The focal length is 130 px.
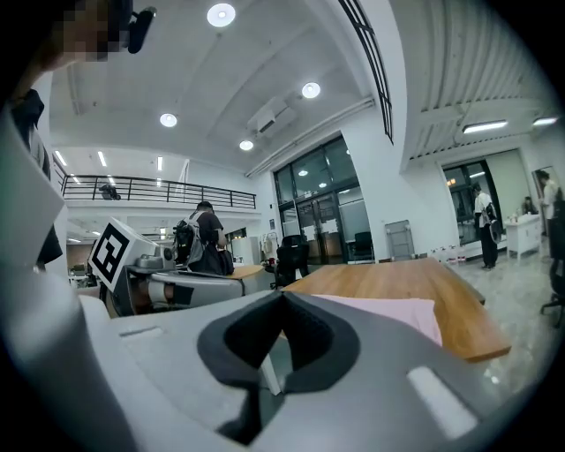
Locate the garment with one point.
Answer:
(388, 314)

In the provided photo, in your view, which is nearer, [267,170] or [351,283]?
[351,283]

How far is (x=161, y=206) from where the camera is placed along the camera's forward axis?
3.43m

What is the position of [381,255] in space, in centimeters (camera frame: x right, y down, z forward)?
(274.7, 82.9, 318.8)

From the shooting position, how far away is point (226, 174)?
18.886 feet

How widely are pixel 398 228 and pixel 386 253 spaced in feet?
2.55

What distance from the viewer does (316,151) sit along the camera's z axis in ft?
15.91

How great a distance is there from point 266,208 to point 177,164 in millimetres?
4597

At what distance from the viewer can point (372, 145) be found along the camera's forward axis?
10.458 feet

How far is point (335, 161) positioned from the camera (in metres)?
4.36

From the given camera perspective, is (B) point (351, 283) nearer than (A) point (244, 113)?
Yes

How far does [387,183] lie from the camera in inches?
119.91

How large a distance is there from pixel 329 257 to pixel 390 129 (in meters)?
4.31

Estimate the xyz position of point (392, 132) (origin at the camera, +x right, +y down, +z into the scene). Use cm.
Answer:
(271.5, -232.5, 235.1)

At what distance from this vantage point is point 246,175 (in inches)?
254.40

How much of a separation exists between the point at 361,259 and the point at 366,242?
0.60 m

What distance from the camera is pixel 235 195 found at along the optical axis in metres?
5.79

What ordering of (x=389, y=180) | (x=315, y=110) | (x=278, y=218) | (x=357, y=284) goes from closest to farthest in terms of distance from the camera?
1. (x=357, y=284)
2. (x=389, y=180)
3. (x=315, y=110)
4. (x=278, y=218)
